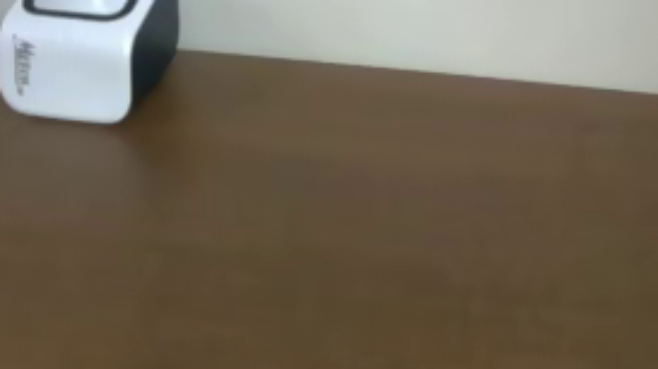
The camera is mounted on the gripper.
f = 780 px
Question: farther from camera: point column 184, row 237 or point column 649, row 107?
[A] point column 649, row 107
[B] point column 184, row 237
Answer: A

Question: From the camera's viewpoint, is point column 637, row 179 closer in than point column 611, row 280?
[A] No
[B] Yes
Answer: A

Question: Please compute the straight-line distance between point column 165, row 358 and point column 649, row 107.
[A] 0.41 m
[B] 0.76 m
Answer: A

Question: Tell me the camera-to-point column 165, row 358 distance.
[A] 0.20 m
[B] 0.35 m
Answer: B

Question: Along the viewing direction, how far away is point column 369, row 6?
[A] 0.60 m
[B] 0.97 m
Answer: A

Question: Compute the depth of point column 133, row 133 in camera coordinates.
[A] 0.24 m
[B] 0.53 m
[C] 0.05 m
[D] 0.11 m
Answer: B

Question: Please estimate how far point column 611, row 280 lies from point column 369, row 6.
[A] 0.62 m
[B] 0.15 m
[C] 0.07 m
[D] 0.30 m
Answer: D

